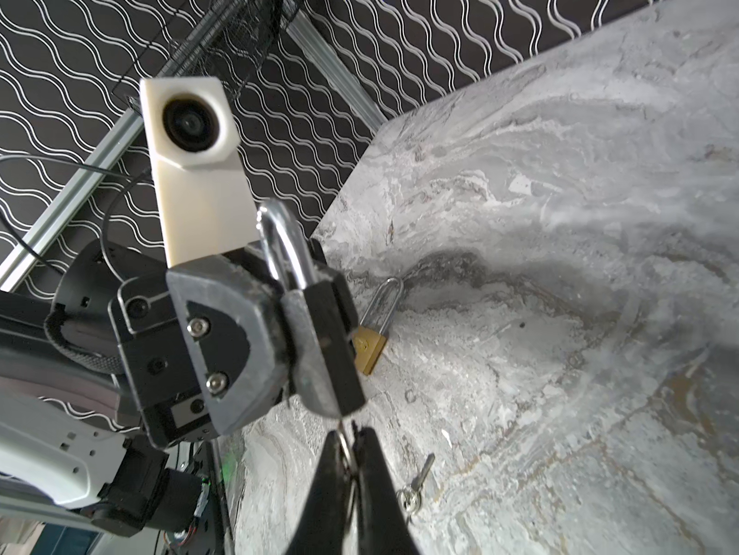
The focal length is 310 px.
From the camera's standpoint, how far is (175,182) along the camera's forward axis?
133mm

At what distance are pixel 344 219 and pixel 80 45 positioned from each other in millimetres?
536

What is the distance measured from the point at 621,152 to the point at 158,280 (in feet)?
1.160

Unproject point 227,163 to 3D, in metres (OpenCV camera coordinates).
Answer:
(-0.068, -0.051, 0.143)

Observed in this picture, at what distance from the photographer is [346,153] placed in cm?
79.9

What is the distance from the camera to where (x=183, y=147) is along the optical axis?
127 millimetres

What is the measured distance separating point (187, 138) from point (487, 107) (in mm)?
460

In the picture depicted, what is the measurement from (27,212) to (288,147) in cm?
48.9

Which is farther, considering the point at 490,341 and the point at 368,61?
the point at 368,61

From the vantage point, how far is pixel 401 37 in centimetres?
59.0

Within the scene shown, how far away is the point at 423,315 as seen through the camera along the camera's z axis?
33.9 centimetres

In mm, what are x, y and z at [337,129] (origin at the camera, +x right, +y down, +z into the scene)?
(-85, -353, 777)

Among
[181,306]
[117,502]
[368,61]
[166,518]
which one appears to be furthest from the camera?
[368,61]

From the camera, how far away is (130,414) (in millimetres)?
218

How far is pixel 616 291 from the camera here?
225 mm

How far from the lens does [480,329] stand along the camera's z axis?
0.925ft

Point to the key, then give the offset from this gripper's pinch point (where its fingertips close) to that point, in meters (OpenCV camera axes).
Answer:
(344,444), offset (0.000, -0.006, -0.011)

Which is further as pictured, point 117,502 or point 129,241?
point 129,241
